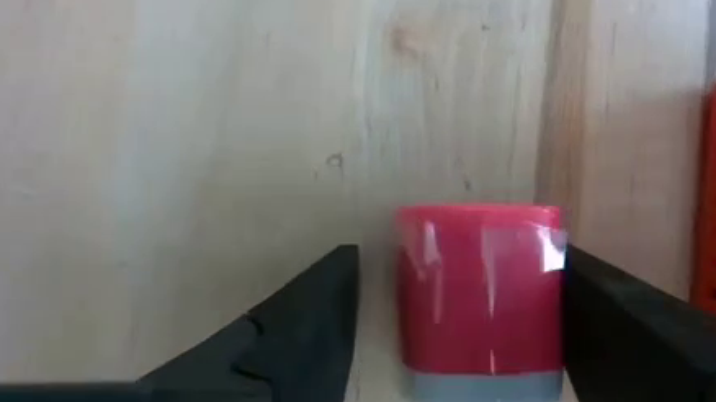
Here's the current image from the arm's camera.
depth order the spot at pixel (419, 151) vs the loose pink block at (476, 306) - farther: the spot at pixel (419, 151)
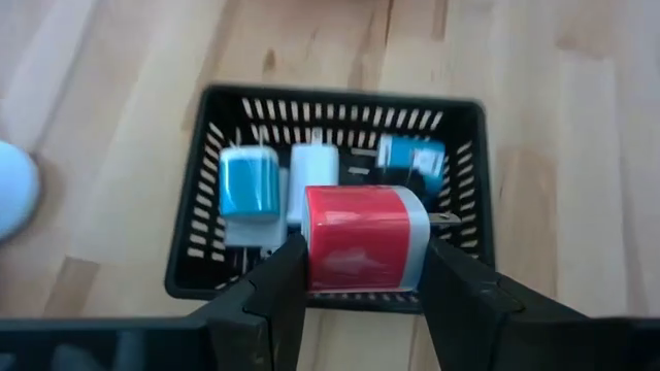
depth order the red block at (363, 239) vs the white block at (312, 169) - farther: the white block
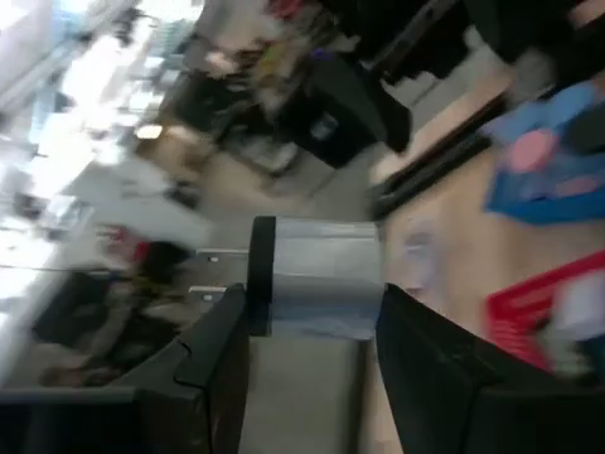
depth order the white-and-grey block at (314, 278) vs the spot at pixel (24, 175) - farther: the spot at pixel (24, 175)
